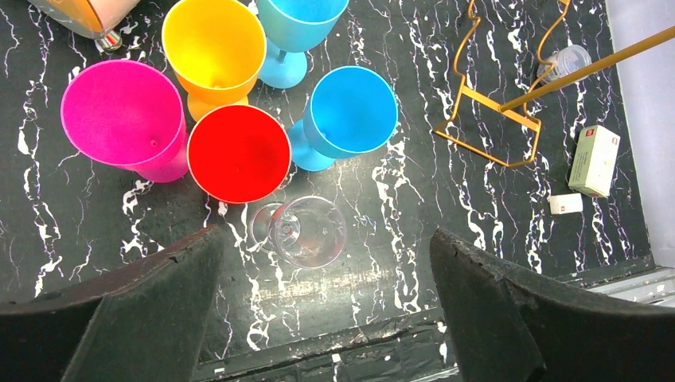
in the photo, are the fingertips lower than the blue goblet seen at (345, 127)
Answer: Yes.
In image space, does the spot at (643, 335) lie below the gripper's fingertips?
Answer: Yes.
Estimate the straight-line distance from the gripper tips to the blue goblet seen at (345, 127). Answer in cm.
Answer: That's about 27.1 centimeters.
